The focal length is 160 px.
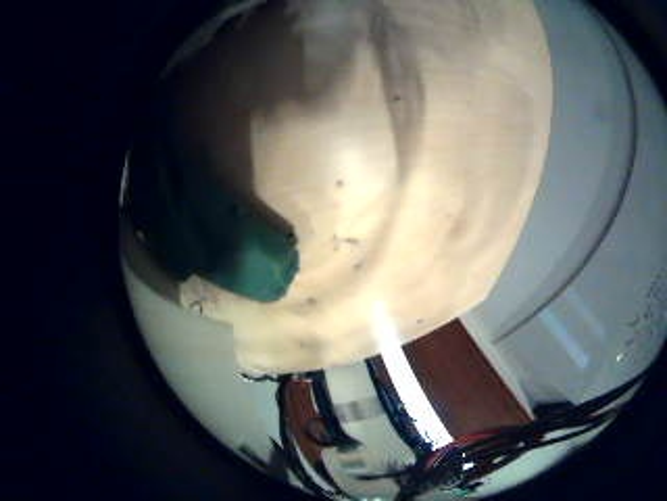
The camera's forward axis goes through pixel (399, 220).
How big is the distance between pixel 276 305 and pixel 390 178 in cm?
11.5

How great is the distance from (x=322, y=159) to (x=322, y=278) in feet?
0.224

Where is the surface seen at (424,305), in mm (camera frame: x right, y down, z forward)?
(26, 97, 163)

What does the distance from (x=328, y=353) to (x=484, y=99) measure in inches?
11.63

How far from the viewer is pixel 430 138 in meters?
0.068

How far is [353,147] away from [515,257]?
3.055 ft

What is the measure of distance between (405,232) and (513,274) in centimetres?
94.2

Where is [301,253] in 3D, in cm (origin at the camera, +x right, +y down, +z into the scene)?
(-5.1, 1.7, 7.1)

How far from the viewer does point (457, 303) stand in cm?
21.3

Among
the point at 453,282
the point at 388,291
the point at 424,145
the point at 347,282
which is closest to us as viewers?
the point at 424,145

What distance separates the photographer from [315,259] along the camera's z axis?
77mm

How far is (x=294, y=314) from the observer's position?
93 mm

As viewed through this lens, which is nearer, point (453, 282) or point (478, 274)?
point (453, 282)

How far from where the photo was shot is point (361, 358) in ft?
0.676

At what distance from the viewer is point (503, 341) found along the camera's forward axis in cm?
80.1

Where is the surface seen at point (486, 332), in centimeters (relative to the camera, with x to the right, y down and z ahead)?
(66.3, 86.6, 94.3)

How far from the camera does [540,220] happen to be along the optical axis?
0.534 m

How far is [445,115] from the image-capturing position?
0.210 feet

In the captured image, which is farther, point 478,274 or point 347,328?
point 478,274

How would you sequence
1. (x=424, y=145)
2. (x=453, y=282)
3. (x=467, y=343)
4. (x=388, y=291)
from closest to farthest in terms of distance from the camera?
1. (x=424, y=145)
2. (x=388, y=291)
3. (x=453, y=282)
4. (x=467, y=343)

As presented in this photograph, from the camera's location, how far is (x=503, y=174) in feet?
0.334
